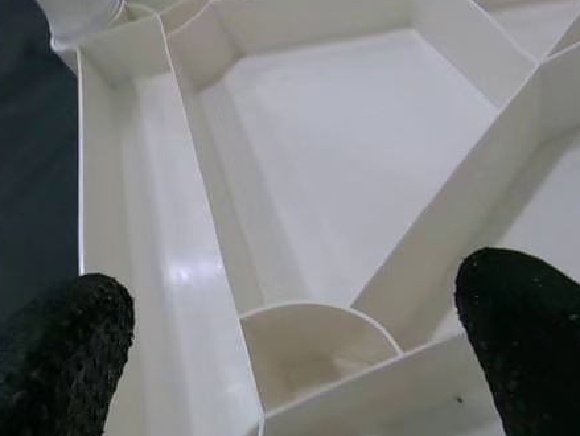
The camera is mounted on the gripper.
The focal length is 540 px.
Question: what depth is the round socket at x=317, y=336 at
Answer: approximately 0.149 m

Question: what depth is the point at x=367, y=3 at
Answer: approximately 0.250 m

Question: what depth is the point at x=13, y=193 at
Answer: approximately 0.289 m

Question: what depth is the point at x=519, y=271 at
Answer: approximately 0.087 m

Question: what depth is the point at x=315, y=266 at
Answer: approximately 0.186 m

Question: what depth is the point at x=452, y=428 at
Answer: approximately 0.131 m

